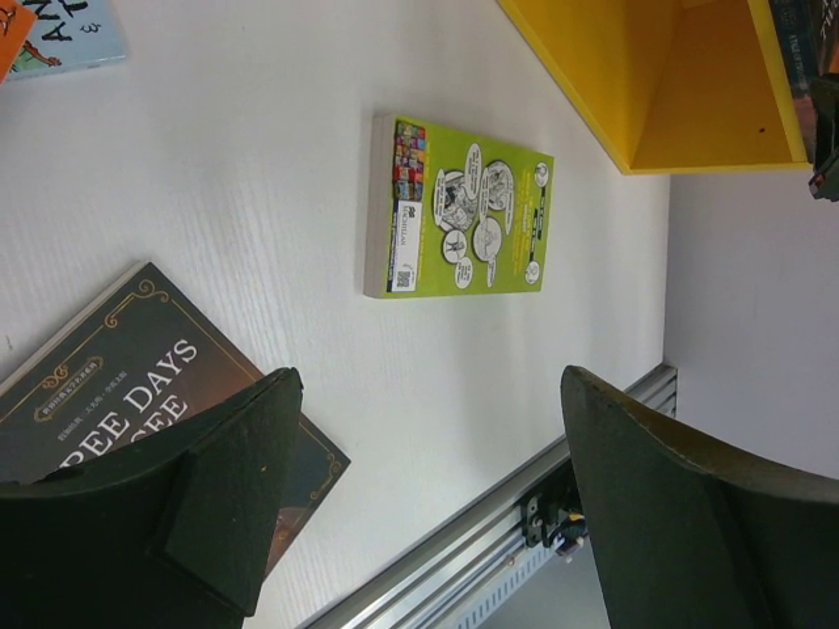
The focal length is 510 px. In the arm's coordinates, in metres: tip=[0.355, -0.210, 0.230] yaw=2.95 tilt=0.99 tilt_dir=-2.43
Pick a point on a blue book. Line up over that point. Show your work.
Blue book: at (74, 36)
Spot straight below the gripper: (194, 312)
Offset right in the image ≈ -0.049 m
Offset up in the image ≈ 0.136 m
Image right, in the arm's axes = (cos(yaw), sin(yaw)) = (cos(2.95), sin(2.95)) = (-0.982, 0.190)
Image up, in the arm's axes = (-sin(yaw), cos(yaw)) = (-0.190, -0.982)
Move = offset right × image right + offset up × image up = -0.049 × (-0.982, 0.190) + 0.136 × (-0.190, -0.982) = (0.022, -0.143) m
Goal = tip + move = (0.355, -0.210) + (0.022, -0.143) = (0.377, -0.353) m
Length of the move = √(0.022² + (-0.143)²) = 0.145 m
Lined up to begin with (within 0.02 m)? 0.145 ≥ 0.02, so no
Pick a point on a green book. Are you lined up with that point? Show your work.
Green book: at (459, 197)
Spot straight below the gripper: (194, 312)
Offset right in the image ≈ 0.203 m
Offset up in the image ≈ 0.074 m
Image right, in the arm's axes = (cos(yaw), sin(yaw)) = (cos(2.95), sin(2.95)) = (-0.982, 0.190)
Image up, in the arm's axes = (-sin(yaw), cos(yaw)) = (-0.190, -0.982)
Move = offset right × image right + offset up × image up = 0.203 × (-0.982, 0.190) + 0.074 × (-0.190, -0.982) = (-0.213, -0.034) m
Goal = tip + move = (0.355, -0.210) + (-0.213, -0.034) = (0.142, -0.244) m
Length of the move = √((-0.213)² + (-0.034)²) = 0.216 m
Lined up (within 0.02 m)? 0.216 ≥ 0.02, so no
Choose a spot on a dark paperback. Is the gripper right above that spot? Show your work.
Dark paperback: at (140, 361)
Spot straight below the gripper: (194, 312)
Offset right in the image ≈ -0.031 m
Offset up in the image ≈ -0.023 m
Image right, in the arm's axes = (cos(yaw), sin(yaw)) = (cos(2.95), sin(2.95)) = (-0.982, 0.190)
Image up, in the arm's axes = (-sin(yaw), cos(yaw)) = (-0.190, -0.982)
Move = offset right × image right + offset up × image up = -0.031 × (-0.982, 0.190) + (-0.023) × (-0.190, -0.982) = (0.035, 0.017) m
Goal = tip + move = (0.355, -0.210) + (0.035, 0.017) = (0.390, -0.193) m
Length of the move = √(0.035² + 0.017²) = 0.039 m
Lined up (within 0.02 m)? 0.039 ≥ 0.02, so no
